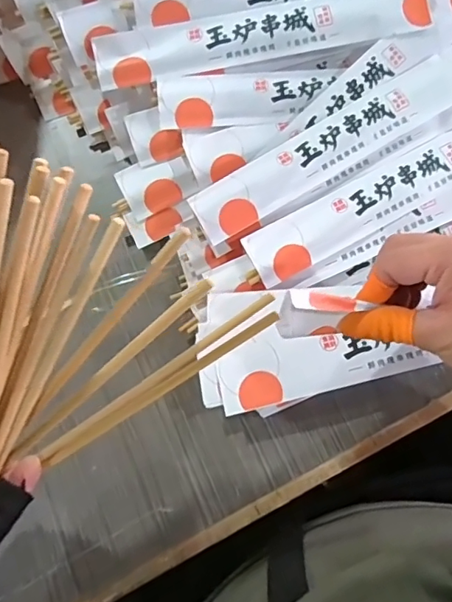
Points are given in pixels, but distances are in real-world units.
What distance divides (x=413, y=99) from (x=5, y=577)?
46.3 centimetres

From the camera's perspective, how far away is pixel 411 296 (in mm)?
331

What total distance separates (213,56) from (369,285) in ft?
0.765

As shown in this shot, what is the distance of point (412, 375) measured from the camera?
39.1 centimetres

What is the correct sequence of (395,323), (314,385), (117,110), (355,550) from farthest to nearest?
(117,110), (314,385), (355,550), (395,323)

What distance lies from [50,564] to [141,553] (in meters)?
0.062

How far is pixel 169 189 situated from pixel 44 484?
0.779 ft

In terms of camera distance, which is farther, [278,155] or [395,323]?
[278,155]

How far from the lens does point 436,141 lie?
0.405 meters

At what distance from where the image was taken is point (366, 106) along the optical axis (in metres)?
0.397

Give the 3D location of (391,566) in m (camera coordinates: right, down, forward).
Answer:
(0.095, 0.147, 0.307)

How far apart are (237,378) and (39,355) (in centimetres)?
14.9

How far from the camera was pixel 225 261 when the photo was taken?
0.410m

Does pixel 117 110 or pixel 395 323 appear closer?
pixel 395 323

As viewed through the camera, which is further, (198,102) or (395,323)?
(198,102)

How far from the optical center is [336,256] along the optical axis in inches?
15.86

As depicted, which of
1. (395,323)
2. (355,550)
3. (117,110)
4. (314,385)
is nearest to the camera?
(395,323)

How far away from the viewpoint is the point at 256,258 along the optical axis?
15.52 inches

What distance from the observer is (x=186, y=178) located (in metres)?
0.416

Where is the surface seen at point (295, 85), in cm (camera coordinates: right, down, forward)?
(5.8, -18.0, 40.5)

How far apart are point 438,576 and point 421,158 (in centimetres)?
29.1

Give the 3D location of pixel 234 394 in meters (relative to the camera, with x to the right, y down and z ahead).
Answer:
(0.007, 0.064, 0.376)

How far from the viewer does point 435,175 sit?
403mm
